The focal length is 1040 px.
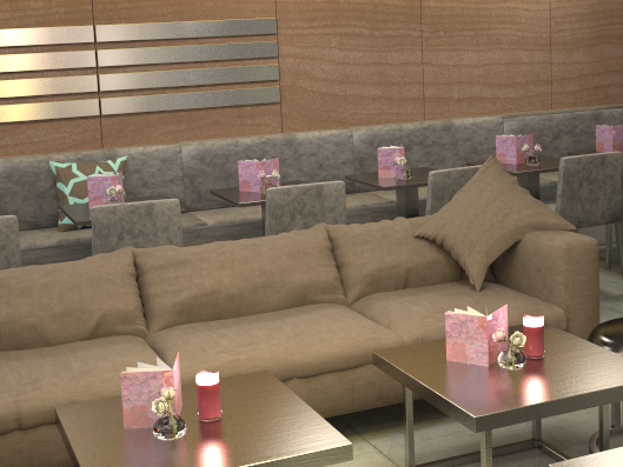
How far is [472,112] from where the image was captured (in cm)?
670

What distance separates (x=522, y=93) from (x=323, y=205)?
8.38 feet

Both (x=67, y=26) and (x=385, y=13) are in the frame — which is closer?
(x=67, y=26)

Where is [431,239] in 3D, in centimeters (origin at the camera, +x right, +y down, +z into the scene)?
(49, 2, 422)

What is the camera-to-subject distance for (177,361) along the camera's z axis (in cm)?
297

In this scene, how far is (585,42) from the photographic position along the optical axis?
22.7 ft

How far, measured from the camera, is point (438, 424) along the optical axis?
3896mm

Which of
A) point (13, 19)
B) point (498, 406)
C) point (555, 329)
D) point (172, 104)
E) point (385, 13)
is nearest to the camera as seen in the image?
point (498, 406)

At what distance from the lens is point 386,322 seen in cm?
387

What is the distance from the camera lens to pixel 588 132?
22.4 feet

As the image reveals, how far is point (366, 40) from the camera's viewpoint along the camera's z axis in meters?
6.34

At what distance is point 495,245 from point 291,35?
2.51m

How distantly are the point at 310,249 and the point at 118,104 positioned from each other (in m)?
2.18

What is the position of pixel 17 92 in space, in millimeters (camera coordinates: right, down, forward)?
(-1590, -765, 5621)

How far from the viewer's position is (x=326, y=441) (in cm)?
274

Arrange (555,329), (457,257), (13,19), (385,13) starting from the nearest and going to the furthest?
(555,329)
(457,257)
(13,19)
(385,13)

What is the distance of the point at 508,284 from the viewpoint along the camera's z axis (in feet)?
14.0

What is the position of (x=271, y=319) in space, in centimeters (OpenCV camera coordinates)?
(-15, 32, 393)

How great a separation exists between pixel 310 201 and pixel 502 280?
97 centimetres

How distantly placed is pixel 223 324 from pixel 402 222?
900 millimetres

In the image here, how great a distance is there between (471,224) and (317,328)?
0.83 metres

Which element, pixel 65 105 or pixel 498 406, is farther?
pixel 65 105

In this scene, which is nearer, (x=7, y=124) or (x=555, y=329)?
(x=555, y=329)
